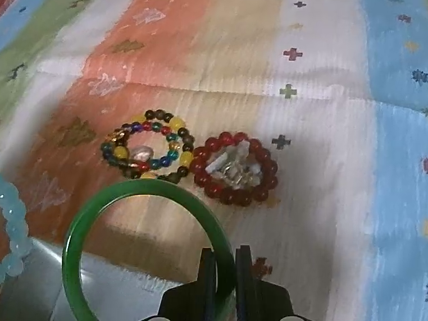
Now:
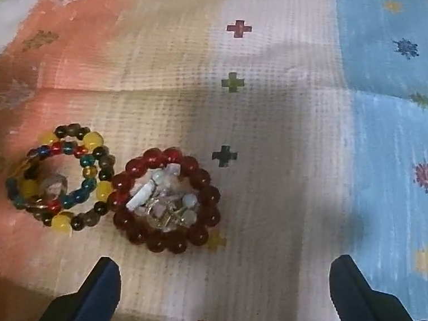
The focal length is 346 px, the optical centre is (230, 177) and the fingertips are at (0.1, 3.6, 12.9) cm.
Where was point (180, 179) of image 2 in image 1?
[248, 153]
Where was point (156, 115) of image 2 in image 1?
[228, 110]
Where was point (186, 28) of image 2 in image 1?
[251, 50]
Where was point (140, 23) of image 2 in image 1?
[212, 44]
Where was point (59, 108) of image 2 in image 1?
[147, 98]
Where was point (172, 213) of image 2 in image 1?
[242, 175]
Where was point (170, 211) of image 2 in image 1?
[241, 174]
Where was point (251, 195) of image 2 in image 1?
[300, 170]
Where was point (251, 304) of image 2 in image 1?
[298, 247]
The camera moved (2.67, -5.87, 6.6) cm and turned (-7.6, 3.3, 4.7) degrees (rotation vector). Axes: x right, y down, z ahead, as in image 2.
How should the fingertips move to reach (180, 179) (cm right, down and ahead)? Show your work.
Same point in image 1: (248, 153)
Lens distortion: small
With the camera's turn undone = (248, 153) rotated by (7.6, -3.3, -4.7) degrees = (224, 106)
Shift in y = 106 - 179 = -73 px
Pixels from centre = 106 - 177 = -71 px
Depth = (focal length * move down - pixels from centre * move ahead) / shift = (346 * (-5.87) - (-71) * 6.6) / (-73) = (-2031.02 - (-468.6)) / (-73) = -1562.42 / (-73) = 21.4 cm
Right of the camera = (x - centre x) * depth / focal length = (180 - 230) * 21.4 / 346 = -3.1 cm
Down from the camera = (y - centre y) * depth / focal length = (179 - 177) * 21.4 / 346 = 0.1 cm
From the fingertips = (right, down, depth) - fingertips = (-3.1, 0.1, 21.4) - (0.1, 3.6, 12.9) = (-3.2, -3.5, 8.5) cm
Would the fingertips close on that exact spot? no
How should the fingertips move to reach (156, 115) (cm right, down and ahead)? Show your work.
Same point in image 1: (228, 110)
Lens distortion: small
With the camera's turn undone = (228, 110) rotated by (7.6, -3.3, -4.7) degrees = (200, 62)
Shift in y = 62 - 115 = -53 px
Pixels from centre = 62 - 177 = -115 px
Depth = (focal length * move down - pixels from centre * move ahead) / shift = (346 * (-5.87) - (-115) * 6.6) / (-53) = (-2031.02 - (-759)) / (-53) = -1272.02 / (-53) = 24.0 cm
Right of the camera: about -5.3 cm
Down from the camera: about -4.4 cm
From the fingertips = (right, down, depth) - fingertips = (-5.3, -4.4, 24.0) - (0.1, 3.6, 12.9) = (-5.4, -8.0, 11.1) cm
Would the fingertips close on that exact spot? no
